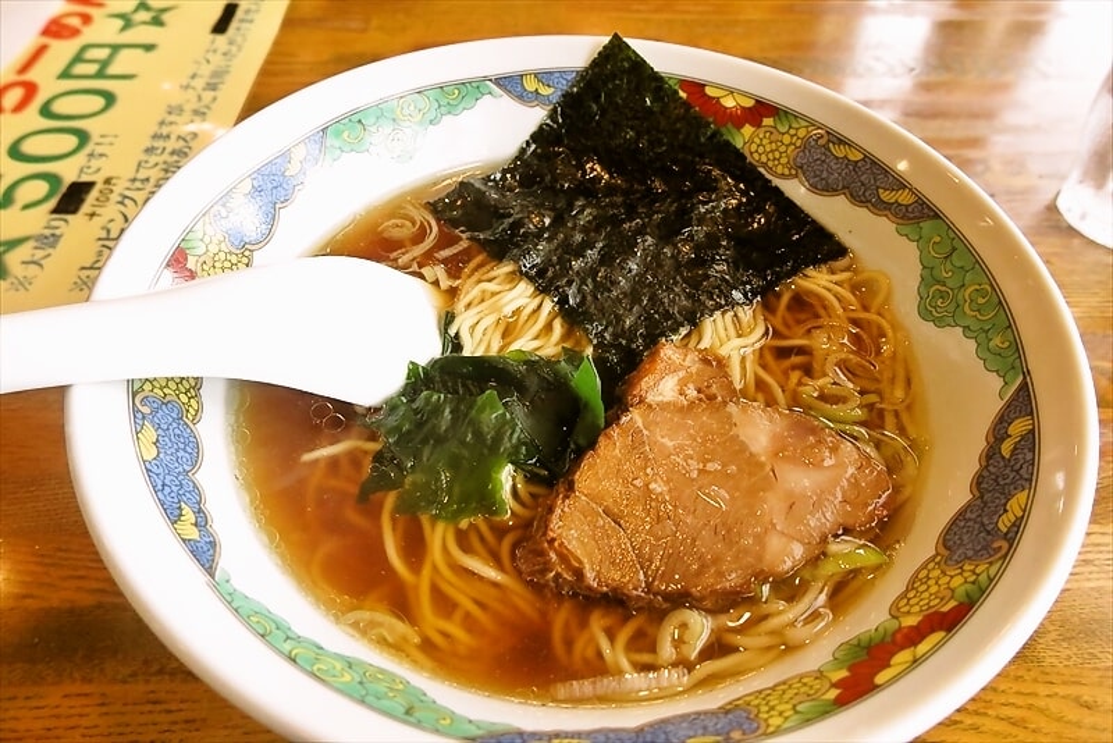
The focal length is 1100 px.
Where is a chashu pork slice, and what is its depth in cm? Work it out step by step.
Pixel: (700, 494)
Edges: (522, 544), (870, 455)
Size in pixels = sqrt((870 - 522)**2 + (544 - 455)**2) = 359 px
Real size ~ 7.5 cm
Depth = focal length * real size / size in pixels = 1100 * 7.5 / 359 = 23.0 cm
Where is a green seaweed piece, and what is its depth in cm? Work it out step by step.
Pixel: (636, 213)
Edges: (463, 180), (842, 255)
Size in pixels = sqrt((842 - 463)**2 + (255 - 180)**2) = 386 px
Real size ~ 10.3 cm
Depth = focal length * real size / size in pixels = 1100 * 10.3 / 386 = 29.4 cm
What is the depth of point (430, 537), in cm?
24.3
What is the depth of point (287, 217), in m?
0.278
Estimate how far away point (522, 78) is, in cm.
29.7
